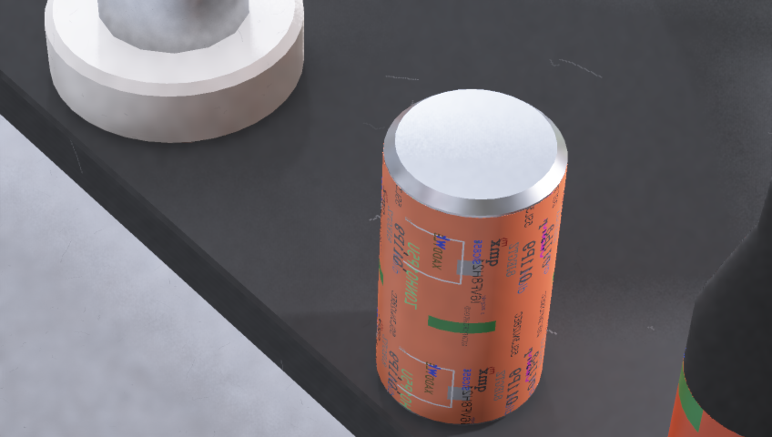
Question: nearer the camera? the can at [467, 254] or the spot at pixel [88, 431]
Answer: The can at [467, 254].

Question: Let me know the depth of the spot at pixel [444, 312]. Use centimeters. Roughly is fine.
Answer: About 73 cm.

Question: distance from camera to the spot at pixel [476, 284] (centimeters)? Roughly is fine.
Answer: About 72 cm.

Question: Looking at this photo, is the spot at pixel [149, 380] or the spot at pixel [241, 259] farther from where the picture was taken?
Answer: The spot at pixel [149, 380].

Question: How far away does the spot at pixel [314, 72] sit from the point where this was shot (centimeters)? Roughly is fine.
Answer: About 93 cm.

Question: Guess how far the spot at pixel [91, 81] is from the lens. Use centimeters. Roughly is fine.
Answer: About 87 cm.

Question: What is the direct line distance between the can at [467, 254] and the spot at pixel [314, 72] (centimeters)? Roughly is fine.
Answer: About 24 cm.

